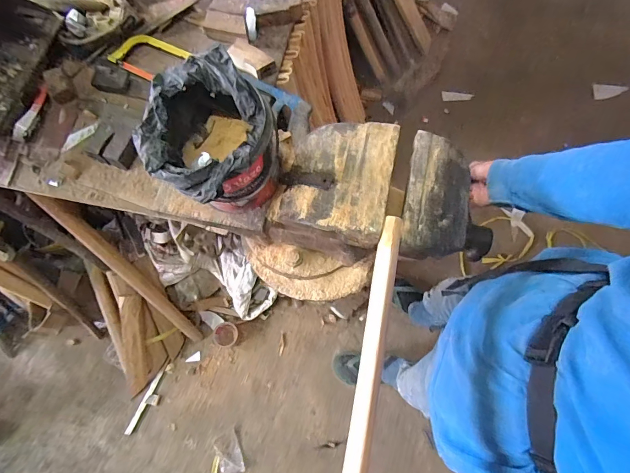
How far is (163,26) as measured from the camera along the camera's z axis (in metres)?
0.765

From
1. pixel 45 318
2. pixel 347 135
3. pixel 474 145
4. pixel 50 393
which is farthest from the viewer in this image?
pixel 474 145

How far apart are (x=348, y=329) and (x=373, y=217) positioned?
3.104 feet

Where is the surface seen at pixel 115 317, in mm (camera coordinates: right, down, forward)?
(-643, 264, 1180)

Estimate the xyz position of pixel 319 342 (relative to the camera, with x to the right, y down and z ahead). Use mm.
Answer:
(18, 377, 1267)

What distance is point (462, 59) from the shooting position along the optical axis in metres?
1.594

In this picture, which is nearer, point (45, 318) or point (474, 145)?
point (45, 318)

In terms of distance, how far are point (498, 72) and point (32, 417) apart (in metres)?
2.315

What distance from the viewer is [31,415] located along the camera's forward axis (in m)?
1.271

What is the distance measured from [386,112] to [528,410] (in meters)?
1.440

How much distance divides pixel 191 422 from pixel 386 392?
0.658 meters

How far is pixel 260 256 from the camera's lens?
23.19 inches

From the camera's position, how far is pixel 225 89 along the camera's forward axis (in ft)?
1.235

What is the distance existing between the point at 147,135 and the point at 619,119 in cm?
213.7

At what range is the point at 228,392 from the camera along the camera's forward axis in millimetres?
1233

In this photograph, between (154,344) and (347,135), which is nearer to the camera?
(347,135)

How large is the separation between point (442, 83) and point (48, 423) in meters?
2.018

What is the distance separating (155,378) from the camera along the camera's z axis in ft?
4.181

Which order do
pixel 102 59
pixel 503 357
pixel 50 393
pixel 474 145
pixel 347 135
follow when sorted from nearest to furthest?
pixel 503 357
pixel 347 135
pixel 102 59
pixel 50 393
pixel 474 145

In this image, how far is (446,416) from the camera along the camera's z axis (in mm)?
465

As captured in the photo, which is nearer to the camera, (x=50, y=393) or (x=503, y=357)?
(x=503, y=357)

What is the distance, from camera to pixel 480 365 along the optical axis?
0.396 metres

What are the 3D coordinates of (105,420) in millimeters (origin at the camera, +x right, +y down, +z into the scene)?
(-700, 614, 1216)
